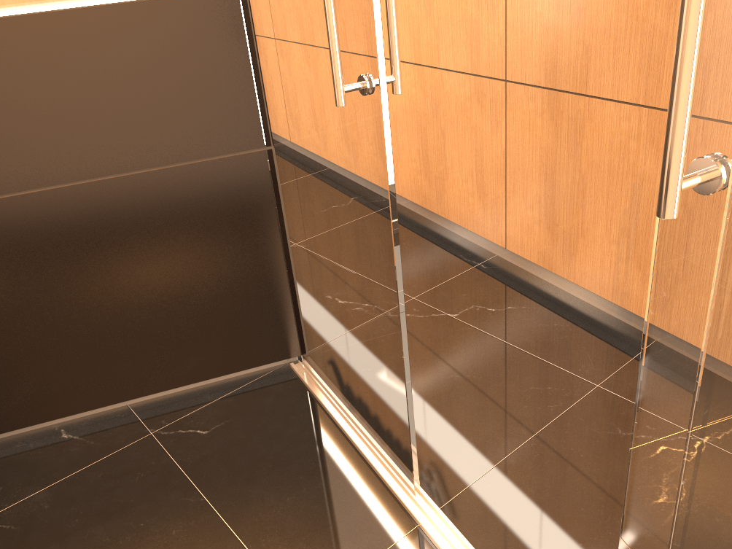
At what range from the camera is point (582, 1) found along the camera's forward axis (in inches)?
93.4

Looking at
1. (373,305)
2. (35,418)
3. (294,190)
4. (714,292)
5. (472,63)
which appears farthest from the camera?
(472,63)

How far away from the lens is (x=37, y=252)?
218 cm

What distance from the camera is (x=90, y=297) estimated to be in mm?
2297

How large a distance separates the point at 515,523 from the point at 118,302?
1535 millimetres

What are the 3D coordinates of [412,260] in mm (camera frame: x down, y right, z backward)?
(-74, 249, -3472)

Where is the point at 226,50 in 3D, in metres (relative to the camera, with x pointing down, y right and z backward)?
(-0.73, -0.45, -2.10)

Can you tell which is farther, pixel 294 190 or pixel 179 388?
pixel 179 388

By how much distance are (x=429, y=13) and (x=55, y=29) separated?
189cm

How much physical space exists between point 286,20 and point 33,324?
1.38m

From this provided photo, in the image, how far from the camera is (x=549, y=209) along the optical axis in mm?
2876

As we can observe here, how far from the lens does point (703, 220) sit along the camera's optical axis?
81 centimetres

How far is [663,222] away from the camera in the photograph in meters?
0.86

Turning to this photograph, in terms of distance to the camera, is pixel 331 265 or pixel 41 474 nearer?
pixel 331 265

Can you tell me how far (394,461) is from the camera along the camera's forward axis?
2061 mm

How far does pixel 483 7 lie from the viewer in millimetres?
2860

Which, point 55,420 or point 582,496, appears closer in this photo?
point 582,496

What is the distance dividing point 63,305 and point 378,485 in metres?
1.26

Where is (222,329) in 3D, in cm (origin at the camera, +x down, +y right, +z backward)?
(21, -56, -251)

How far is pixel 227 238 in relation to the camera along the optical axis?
236cm

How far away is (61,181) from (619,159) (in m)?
1.98

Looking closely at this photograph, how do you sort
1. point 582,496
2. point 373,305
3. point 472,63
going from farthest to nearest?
point 472,63
point 582,496
point 373,305

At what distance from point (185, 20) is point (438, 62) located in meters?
1.59
